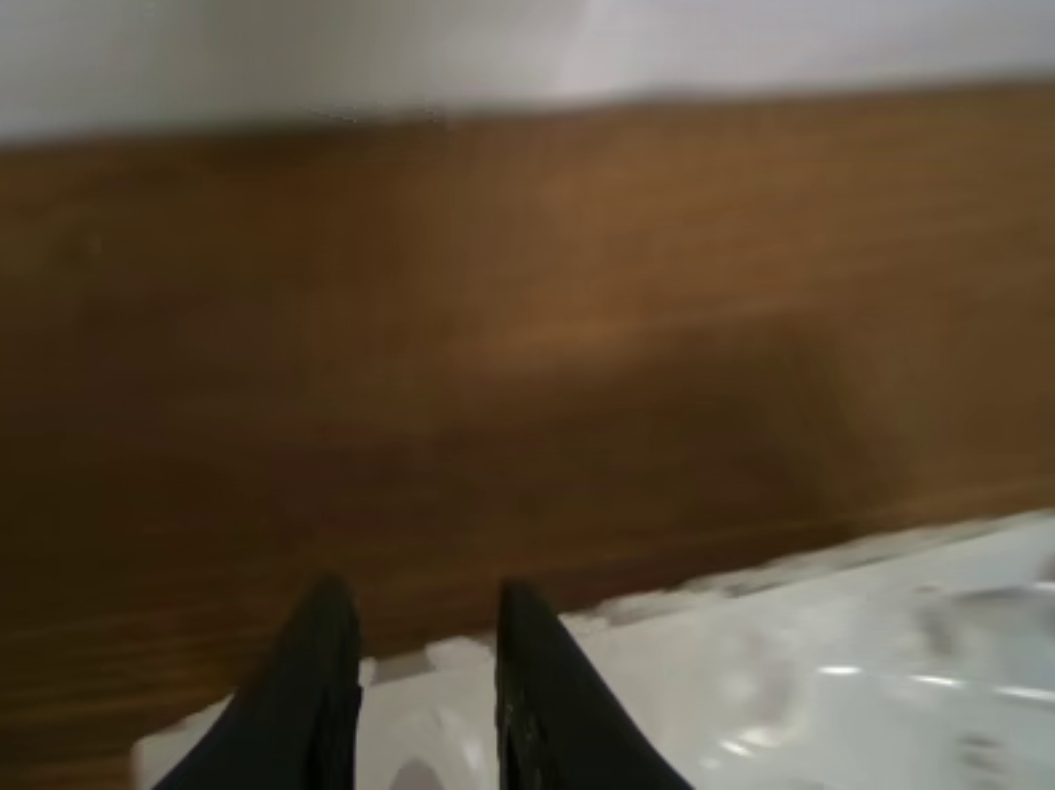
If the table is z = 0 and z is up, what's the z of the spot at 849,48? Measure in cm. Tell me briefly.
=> It's 1.7 cm up.
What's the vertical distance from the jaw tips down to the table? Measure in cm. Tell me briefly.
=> I'd estimate 14.3 cm.
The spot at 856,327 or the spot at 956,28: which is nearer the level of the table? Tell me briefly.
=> It's the spot at 856,327.
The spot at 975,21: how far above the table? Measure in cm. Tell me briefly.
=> Its height is 2.7 cm.
